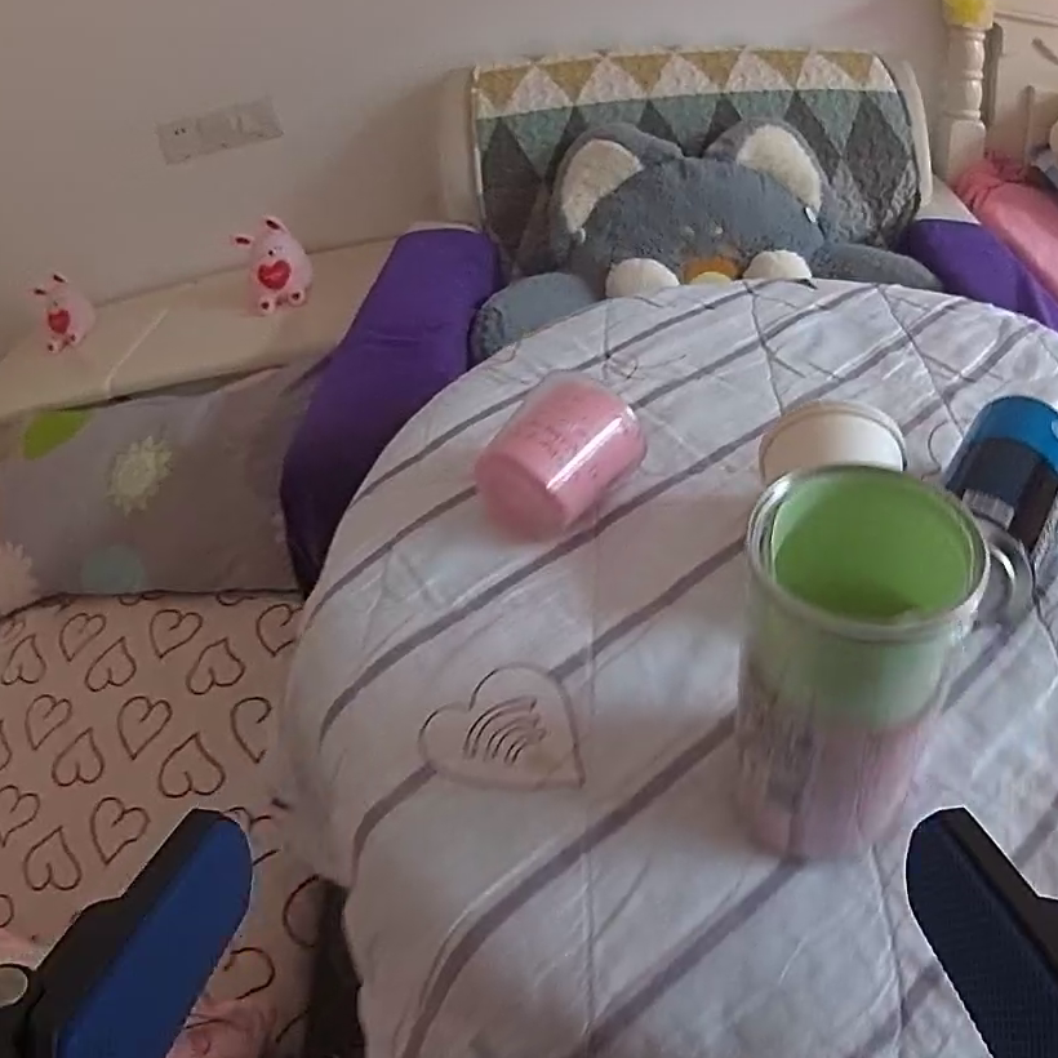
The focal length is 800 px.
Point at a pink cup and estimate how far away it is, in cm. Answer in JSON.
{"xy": [573, 439], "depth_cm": 37.4}
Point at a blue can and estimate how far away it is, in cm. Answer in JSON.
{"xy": [1017, 462], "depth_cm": 31.9}
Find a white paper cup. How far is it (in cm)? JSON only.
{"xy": [823, 434], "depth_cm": 33.9}
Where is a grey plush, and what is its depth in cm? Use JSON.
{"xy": [680, 212], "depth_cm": 94.6}
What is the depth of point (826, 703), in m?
0.206
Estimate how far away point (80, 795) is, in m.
0.817
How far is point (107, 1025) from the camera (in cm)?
6.7
